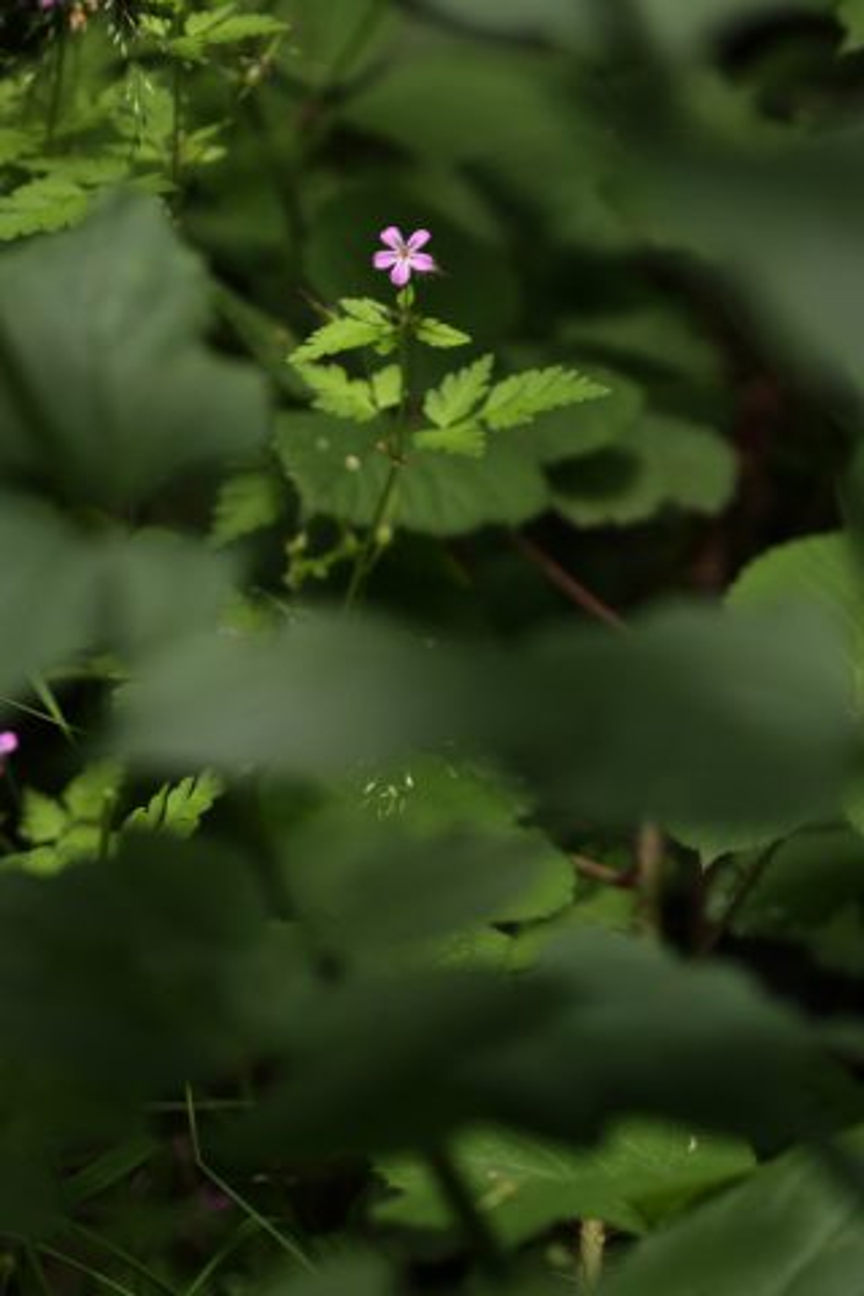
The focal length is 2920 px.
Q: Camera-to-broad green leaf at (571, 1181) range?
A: 60.2 cm
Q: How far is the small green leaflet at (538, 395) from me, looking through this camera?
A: 70.5 cm
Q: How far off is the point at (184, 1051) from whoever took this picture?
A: 41.5 cm
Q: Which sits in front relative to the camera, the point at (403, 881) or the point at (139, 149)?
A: the point at (403, 881)
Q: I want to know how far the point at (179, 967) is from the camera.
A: 42.0 cm
